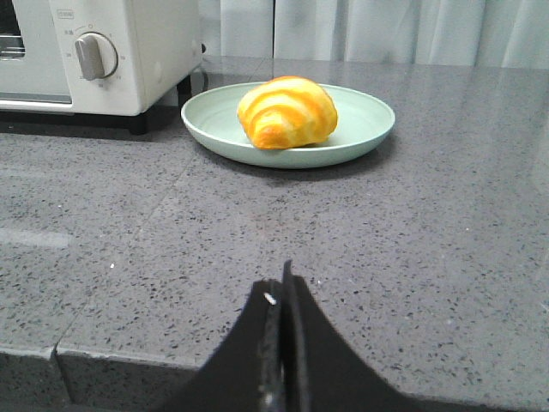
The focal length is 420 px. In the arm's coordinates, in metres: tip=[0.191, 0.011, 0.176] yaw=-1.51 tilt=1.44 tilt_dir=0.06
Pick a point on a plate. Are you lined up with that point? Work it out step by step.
Plate: at (360, 129)
Going straight down, the gripper lands: below the image
Gap right in the image ≈ 0.081 m
Gap up in the image ≈ 0.302 m
Image right, in the arm's axes = (cos(yaw), sin(yaw)) = (cos(-1.51), sin(-1.51)) = (0.061, -0.998)
Image up, in the arm's axes = (-sin(yaw), cos(yaw)) = (0.998, 0.061)
Move = gap right × image right + gap up × image up = 0.081 × (0.061, -0.998) + 0.302 × (0.998, 0.061) = (0.306, -0.062) m
Target = tip + move = (0.191, 0.011) + (0.306, -0.062) = (0.497, -0.051) m
Distance to move = √(0.306² + (-0.062)²) = 0.312 m
Lined up (within 0.02 m)? 0.312 ≥ 0.02, so no
